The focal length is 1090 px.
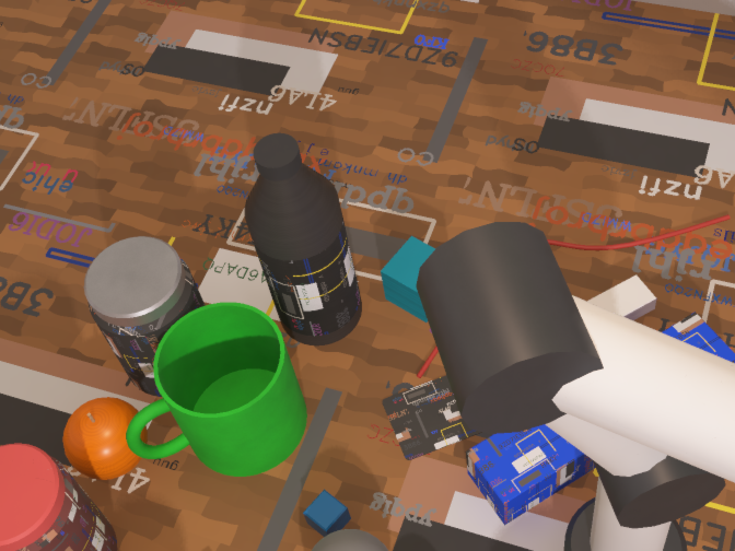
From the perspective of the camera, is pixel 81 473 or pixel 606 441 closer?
pixel 606 441

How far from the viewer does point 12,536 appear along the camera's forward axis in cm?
66.1

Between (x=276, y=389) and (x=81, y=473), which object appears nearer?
(x=276, y=389)

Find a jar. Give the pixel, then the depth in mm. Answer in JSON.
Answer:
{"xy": [26, 505], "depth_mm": 672}

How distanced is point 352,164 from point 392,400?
0.236m

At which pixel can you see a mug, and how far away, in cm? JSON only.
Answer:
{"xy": [223, 378], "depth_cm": 83.9}

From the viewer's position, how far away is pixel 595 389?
1.394 ft

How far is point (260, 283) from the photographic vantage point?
891 millimetres

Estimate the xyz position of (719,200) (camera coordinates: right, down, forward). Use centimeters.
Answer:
(28.6, -6.1, 88.4)

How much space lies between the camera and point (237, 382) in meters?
0.836

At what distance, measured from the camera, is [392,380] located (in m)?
0.825

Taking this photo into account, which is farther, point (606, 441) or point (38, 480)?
point (38, 480)

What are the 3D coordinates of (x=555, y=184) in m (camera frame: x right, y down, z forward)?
(0.157, -0.077, 0.913)

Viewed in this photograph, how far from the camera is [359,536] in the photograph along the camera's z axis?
2.309ft

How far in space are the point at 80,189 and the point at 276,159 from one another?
329mm

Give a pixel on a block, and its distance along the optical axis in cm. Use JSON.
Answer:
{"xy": [627, 299], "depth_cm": 82.3}

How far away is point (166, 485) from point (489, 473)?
9.38 inches

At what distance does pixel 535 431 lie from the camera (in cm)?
74.6

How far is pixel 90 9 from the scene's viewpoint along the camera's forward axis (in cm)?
110.8

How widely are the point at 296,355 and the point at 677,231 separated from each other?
12.51 inches
